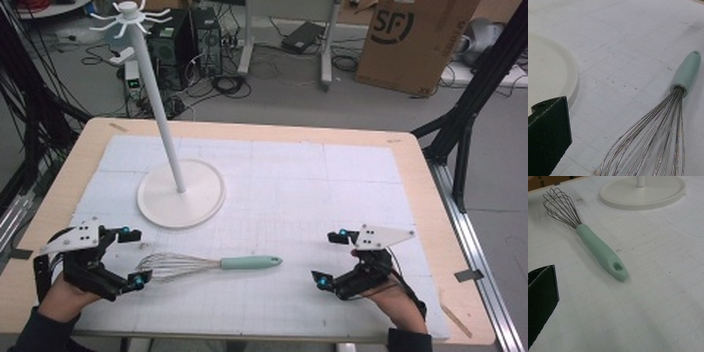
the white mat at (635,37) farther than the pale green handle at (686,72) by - 4.7 inches.
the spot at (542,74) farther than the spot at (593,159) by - 2.8 inches.
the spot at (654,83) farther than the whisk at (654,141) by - 2.8 inches.
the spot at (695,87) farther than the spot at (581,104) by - 1.6 inches.
